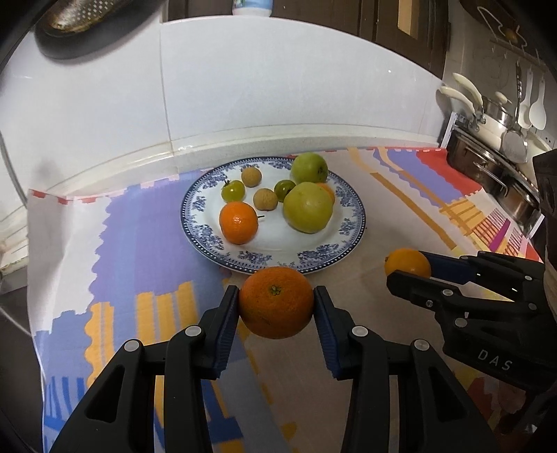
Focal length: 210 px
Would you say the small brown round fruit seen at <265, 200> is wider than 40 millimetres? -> No.
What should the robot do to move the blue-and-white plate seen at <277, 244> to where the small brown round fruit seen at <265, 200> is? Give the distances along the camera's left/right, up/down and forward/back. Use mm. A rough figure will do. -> 13 to the left, 48 up and 26 forward
